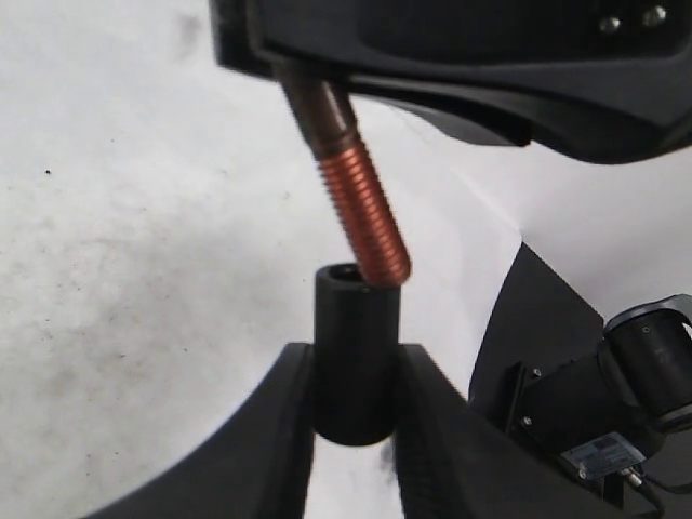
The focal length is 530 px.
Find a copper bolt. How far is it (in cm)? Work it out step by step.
Position in the image: (357, 207)
Edge pixels: (303, 67), (398, 286)
Span in pixels = sqrt((398 - 303)^2 + (286 - 67)^2) = 239 px
Real span ≈ 4.2 cm
Distance = focal length * real span / span in pixels = 530 * 4.2 / 239 = 9.3 cm
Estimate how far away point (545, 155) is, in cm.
71.4
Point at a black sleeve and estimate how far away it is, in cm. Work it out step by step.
Position in the image: (356, 358)
Edge pixels: (314, 353), (398, 356)
Span in pixels = sqrt((398 - 314)^2 + (356 - 353)^2) = 84 px
Real span ≈ 1.7 cm
Distance = focal length * real span / span in pixels = 530 * 1.7 / 84 = 10.7 cm
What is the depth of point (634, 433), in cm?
45.2
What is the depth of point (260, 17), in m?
0.072
